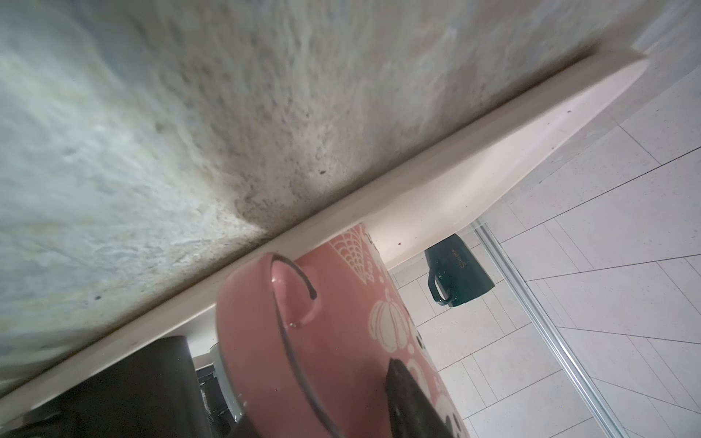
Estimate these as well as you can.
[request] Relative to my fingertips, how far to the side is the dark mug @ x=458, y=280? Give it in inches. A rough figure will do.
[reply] Right by 8 in
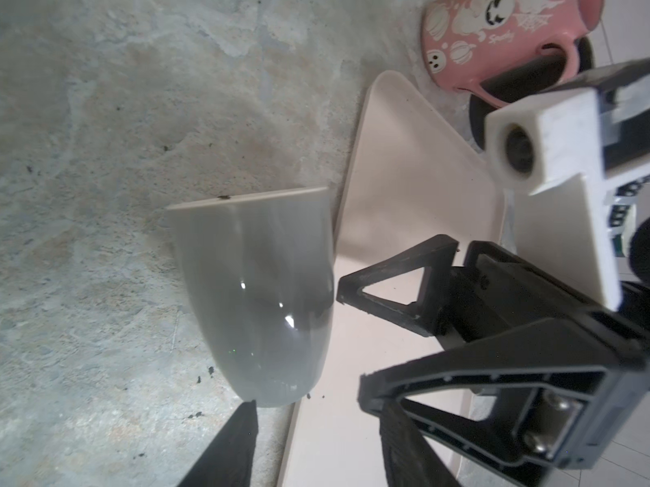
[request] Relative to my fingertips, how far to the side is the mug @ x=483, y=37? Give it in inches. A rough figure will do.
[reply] Right by 6 in
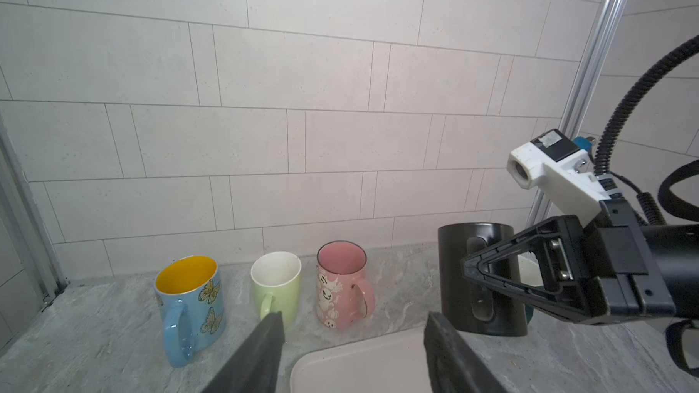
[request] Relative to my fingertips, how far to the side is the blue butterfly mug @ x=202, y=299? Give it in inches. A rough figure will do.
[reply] Left by 9 in
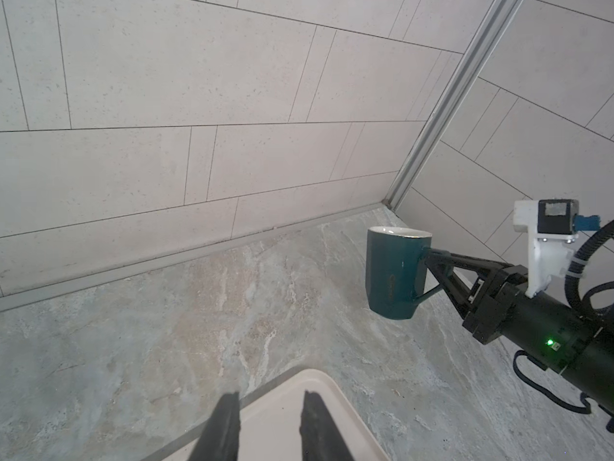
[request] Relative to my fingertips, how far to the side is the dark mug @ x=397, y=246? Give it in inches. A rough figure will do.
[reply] Right by 7 in
